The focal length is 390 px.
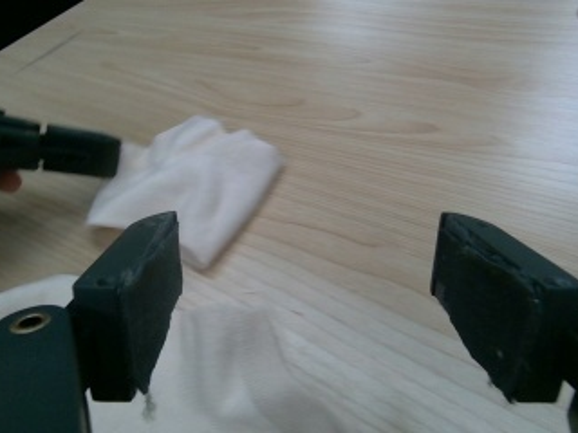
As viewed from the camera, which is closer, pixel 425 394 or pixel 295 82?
pixel 425 394

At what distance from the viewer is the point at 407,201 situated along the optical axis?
0.678 ft

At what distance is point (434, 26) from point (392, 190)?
0.602ft

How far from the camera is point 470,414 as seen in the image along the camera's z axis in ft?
0.46

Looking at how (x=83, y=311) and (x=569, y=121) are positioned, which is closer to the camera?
(x=83, y=311)

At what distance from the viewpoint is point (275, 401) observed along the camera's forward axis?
0.495 ft

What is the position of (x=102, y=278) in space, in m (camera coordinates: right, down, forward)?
(-0.032, 0.011, 0.067)

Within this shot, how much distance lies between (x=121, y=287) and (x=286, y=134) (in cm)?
20.4

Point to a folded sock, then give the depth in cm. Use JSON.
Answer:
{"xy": [194, 181], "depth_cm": 21.7}

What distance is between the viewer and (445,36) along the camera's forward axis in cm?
30.4

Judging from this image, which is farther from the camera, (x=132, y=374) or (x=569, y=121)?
(x=569, y=121)

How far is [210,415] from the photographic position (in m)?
0.15

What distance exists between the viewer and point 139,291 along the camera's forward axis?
7.1 centimetres

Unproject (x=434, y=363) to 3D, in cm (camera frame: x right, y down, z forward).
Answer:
(5.6, 5.7, 15.4)

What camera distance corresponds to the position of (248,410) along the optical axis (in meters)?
0.15

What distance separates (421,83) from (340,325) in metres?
0.18

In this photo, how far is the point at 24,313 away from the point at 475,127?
0.791ft

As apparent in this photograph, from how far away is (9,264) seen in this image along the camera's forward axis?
21.8 centimetres
